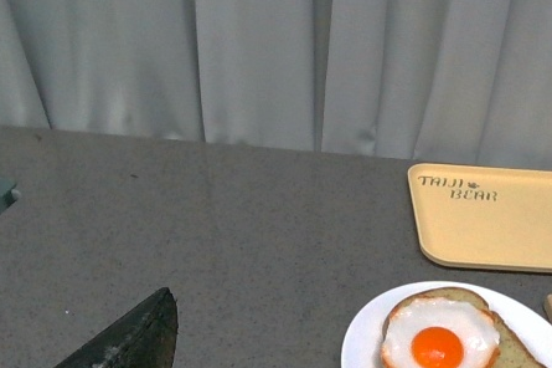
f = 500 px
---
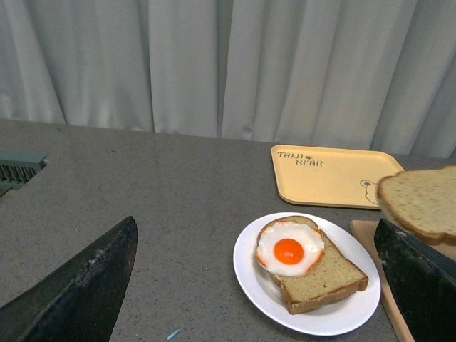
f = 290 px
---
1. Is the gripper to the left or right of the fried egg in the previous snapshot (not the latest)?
left
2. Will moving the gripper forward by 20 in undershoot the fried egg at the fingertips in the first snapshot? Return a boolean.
false
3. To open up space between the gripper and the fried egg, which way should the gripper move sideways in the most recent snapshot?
left
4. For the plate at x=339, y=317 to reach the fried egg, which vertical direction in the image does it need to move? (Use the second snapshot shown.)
up
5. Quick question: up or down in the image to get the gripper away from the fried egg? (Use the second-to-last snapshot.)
up
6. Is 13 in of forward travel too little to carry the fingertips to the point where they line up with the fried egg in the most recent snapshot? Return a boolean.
false
